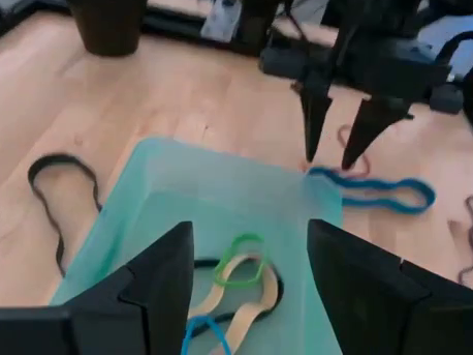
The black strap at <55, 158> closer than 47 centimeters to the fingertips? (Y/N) Y
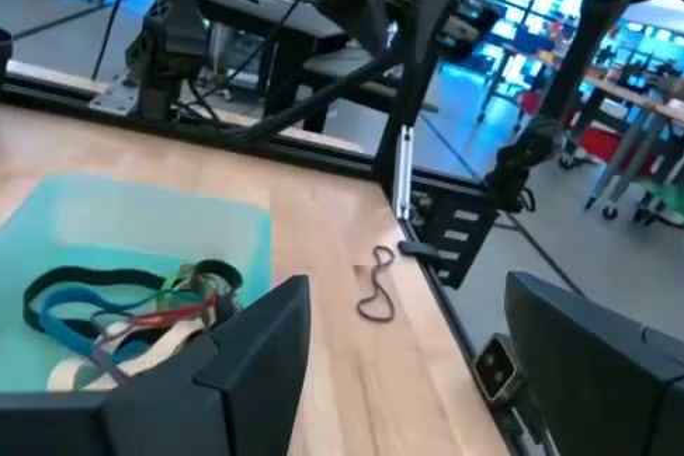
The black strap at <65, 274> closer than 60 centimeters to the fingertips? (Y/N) Y
